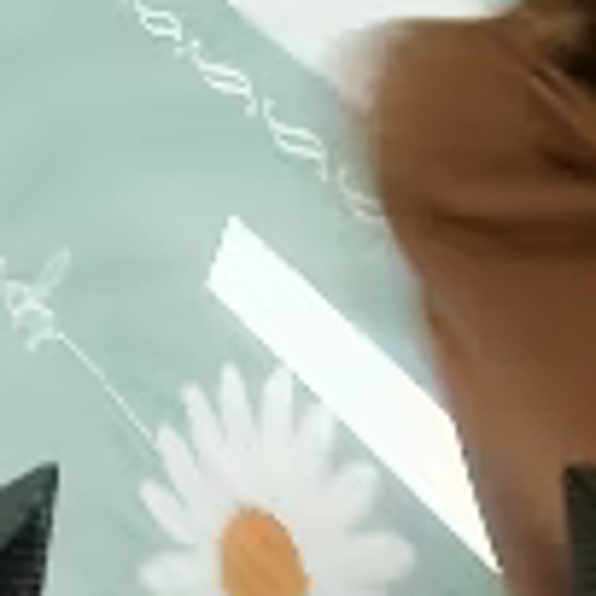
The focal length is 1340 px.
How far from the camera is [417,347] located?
1.110ft

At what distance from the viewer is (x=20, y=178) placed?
0.48m

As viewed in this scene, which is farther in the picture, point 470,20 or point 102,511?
point 102,511

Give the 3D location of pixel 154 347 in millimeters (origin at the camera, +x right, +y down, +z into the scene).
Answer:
(-46, 16, 430)

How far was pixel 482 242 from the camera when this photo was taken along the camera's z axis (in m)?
0.31

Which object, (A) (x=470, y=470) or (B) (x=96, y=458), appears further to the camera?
(B) (x=96, y=458)

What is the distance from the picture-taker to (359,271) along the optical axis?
35.2cm

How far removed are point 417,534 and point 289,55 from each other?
0.13 meters

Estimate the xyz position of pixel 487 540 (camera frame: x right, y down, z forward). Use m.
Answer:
(0.046, 0.059, 0.330)

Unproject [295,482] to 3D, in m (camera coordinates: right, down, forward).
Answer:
(-0.001, 0.052, 0.383)

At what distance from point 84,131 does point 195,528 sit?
136mm

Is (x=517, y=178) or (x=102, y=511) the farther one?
(x=102, y=511)

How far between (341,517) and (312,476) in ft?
0.05

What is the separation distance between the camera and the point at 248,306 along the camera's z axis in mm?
390

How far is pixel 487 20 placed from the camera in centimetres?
30.4

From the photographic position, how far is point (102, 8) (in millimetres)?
429

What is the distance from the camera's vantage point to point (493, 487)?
0.32 meters

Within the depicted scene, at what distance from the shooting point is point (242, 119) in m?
0.38

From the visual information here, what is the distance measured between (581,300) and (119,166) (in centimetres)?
18.8

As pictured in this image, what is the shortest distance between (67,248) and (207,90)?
0.10 meters
